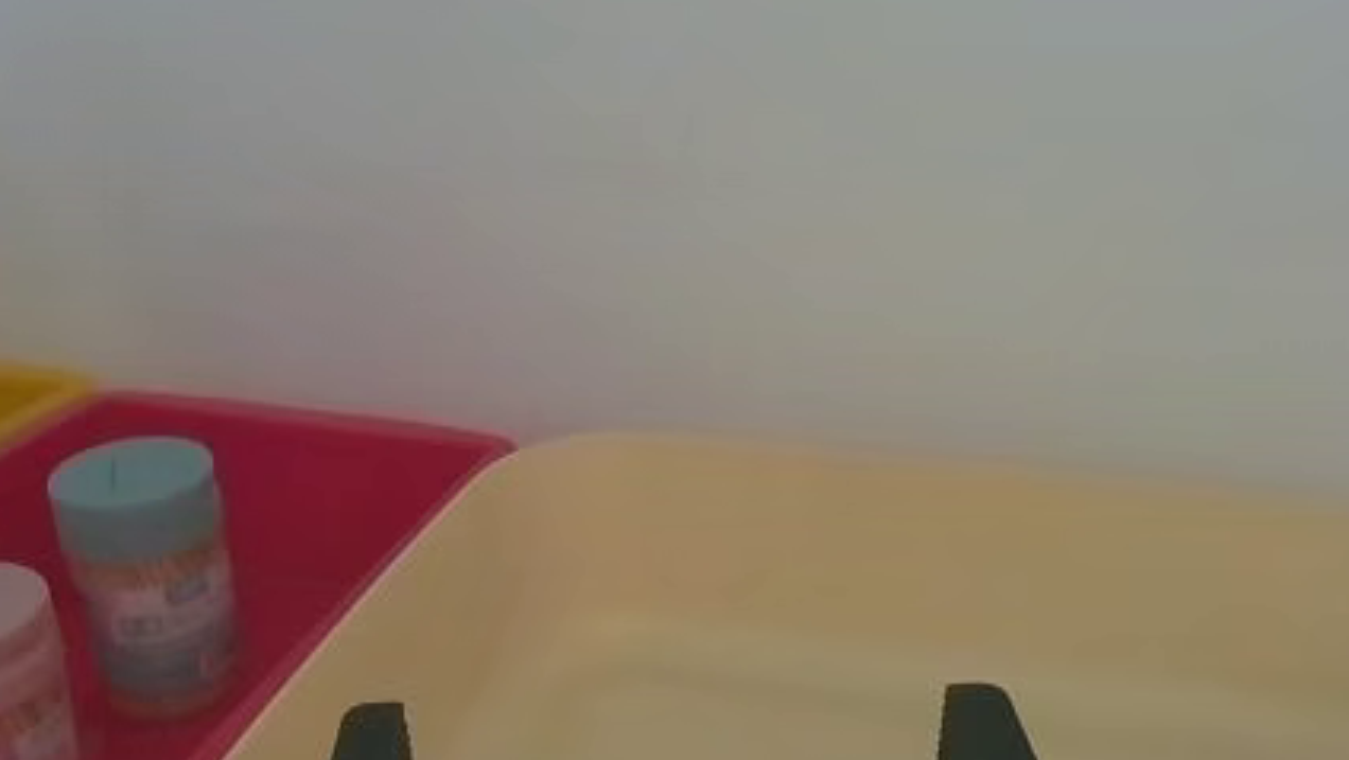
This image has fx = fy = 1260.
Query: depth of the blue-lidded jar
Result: 364mm
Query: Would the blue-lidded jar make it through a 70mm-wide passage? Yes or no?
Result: yes
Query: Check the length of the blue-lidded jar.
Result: 86mm
